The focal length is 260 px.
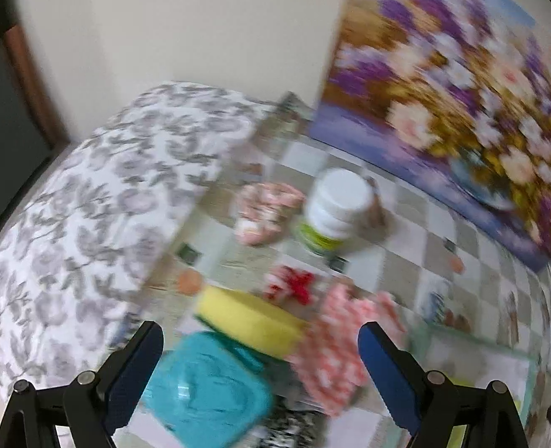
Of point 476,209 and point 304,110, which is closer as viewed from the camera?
point 476,209

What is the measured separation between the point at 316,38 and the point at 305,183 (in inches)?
10.56

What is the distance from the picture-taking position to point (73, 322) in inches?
8.58

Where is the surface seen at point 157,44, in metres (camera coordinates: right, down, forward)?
(-0.265, -0.438, 0.453)

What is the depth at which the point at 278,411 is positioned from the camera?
0.589ft

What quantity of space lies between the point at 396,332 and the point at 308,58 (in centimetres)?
44.3

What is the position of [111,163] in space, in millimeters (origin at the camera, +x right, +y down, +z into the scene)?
(-264, -107, 352)

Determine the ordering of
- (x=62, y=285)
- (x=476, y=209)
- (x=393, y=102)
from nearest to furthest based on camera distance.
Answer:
1. (x=62, y=285)
2. (x=393, y=102)
3. (x=476, y=209)

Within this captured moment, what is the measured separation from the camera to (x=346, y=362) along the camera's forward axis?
204 millimetres

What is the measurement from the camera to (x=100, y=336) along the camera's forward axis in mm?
217

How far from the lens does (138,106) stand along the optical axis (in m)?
0.442

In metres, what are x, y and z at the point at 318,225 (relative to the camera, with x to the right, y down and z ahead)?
(0.041, 0.001, 0.248)

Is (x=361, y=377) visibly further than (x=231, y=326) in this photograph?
Yes

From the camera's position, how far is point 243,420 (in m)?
0.132

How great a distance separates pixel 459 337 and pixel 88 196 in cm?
55.6

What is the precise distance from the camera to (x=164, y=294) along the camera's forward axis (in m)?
0.247

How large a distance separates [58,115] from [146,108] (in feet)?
3.037

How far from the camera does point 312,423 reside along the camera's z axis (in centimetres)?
17.7

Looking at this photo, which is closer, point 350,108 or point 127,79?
point 350,108

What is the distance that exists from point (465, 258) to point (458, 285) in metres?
0.054

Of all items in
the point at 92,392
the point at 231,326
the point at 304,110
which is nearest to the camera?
the point at 92,392

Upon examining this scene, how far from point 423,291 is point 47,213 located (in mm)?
568

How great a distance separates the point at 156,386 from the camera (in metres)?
0.137
